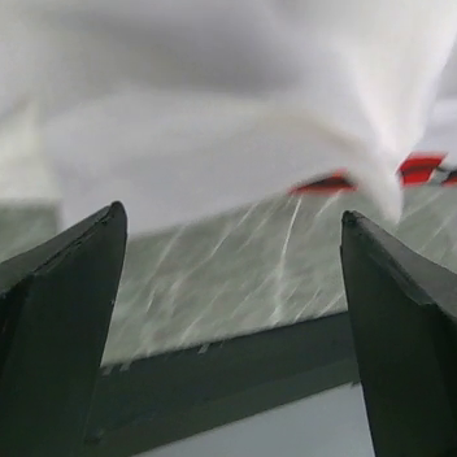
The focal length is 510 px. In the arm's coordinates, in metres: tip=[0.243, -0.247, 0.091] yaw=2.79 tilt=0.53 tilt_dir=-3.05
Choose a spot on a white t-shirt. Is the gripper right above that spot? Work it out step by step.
White t-shirt: pixel (181, 31)
Where the gripper would land: (147, 93)
Offset right in the picture ≈ 0.015 m
Offset up in the picture ≈ 0.025 m
Picture right, in the arm's axes = (cos(yaw), sin(yaw)) = (cos(2.79), sin(2.79)) = (-0.939, 0.344)
Picture up, in the arm's axes = (-sin(yaw), cos(yaw)) = (-0.344, -0.939)
Move = offset right × picture right + offset up × picture up = 0.015 × (-0.939, 0.344) + 0.025 × (-0.344, -0.939) = (-0.023, -0.018) m
Goal = tip + move = (0.243, -0.247) + (-0.023, -0.018) = (0.220, -0.265) m
Length of the move = √((-0.023)² + (-0.018)²) = 0.029 m
Lined up (within 0.02 m)? 0.029 ≥ 0.02, so no
